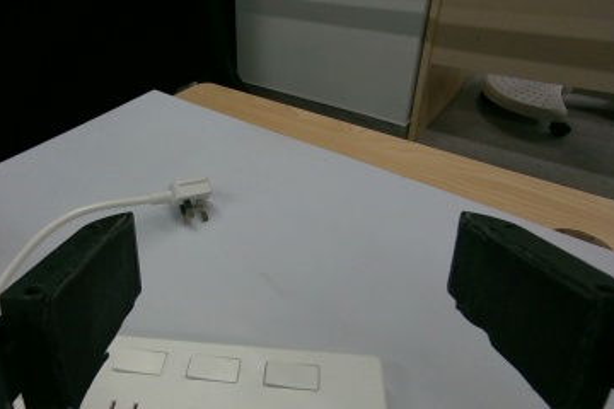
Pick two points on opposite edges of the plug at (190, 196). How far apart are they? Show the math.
True size ≈ 3.3 cm
Edges: (189, 180), (192, 217)
Size in the image = √((192 - 189)² + (217 - 180)²) = 37 px
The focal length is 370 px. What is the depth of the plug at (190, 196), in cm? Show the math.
Depth = focal length · true size / size in the image = 370 · 3.3 / 37 = 33.0 cm
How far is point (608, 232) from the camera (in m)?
0.31
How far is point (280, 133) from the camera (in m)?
0.48
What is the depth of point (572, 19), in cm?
102.6
